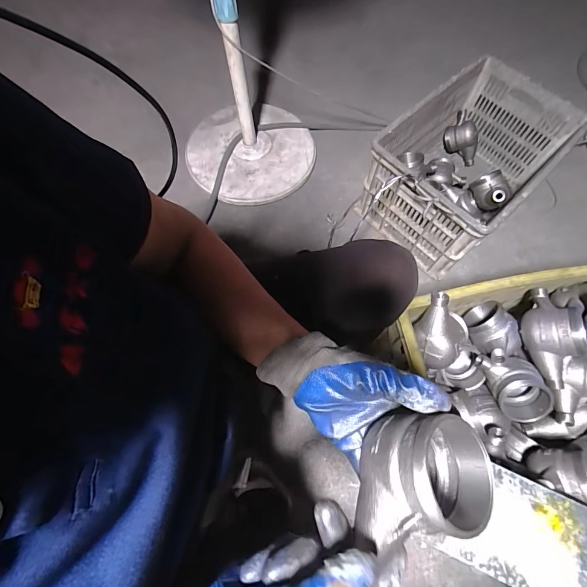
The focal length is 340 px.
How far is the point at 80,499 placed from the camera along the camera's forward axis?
0.190 m

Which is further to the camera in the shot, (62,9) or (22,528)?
(62,9)

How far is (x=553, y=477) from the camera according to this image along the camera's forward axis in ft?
1.613

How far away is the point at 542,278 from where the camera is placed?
55.9 cm

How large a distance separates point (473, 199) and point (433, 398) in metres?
0.754

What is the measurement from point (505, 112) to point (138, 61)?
1170mm

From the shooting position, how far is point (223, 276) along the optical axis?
0.329 m

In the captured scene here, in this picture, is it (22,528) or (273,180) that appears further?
(273,180)

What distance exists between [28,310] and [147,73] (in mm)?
1313

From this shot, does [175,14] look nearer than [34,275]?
No

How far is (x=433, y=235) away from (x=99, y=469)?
76.2 cm

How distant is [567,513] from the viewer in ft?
1.465

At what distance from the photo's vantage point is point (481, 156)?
993 mm

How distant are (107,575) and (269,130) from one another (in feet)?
3.415

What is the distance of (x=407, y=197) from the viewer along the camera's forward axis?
2.455ft

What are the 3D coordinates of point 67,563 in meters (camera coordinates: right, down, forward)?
(-0.108, 0.129, 0.186)

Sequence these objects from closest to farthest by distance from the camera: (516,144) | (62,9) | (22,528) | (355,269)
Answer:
(22,528) → (355,269) → (516,144) → (62,9)

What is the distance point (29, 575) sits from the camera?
0.169 metres

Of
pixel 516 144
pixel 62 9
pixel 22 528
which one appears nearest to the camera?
pixel 22 528

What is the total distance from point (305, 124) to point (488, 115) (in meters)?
0.540

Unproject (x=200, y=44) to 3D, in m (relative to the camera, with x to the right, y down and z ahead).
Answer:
(-0.357, -0.973, 1.261)

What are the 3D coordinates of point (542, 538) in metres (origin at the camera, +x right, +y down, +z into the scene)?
(0.316, 0.305, 0.442)

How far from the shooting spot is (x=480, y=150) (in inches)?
38.62
